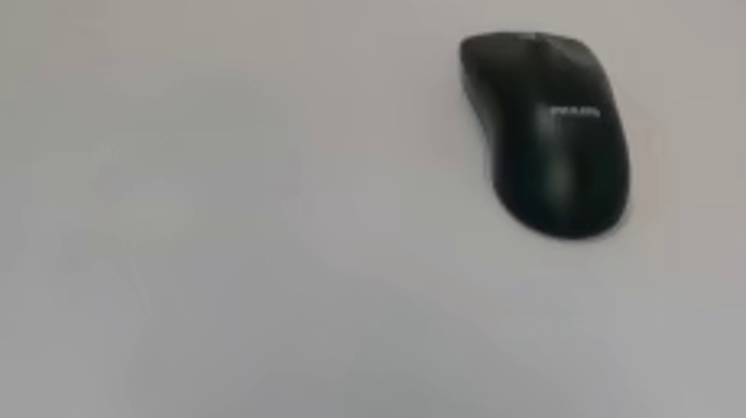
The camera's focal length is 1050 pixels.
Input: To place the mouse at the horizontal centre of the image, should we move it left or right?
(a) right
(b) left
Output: (b)
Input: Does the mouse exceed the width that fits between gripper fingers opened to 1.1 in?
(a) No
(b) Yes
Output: (b)
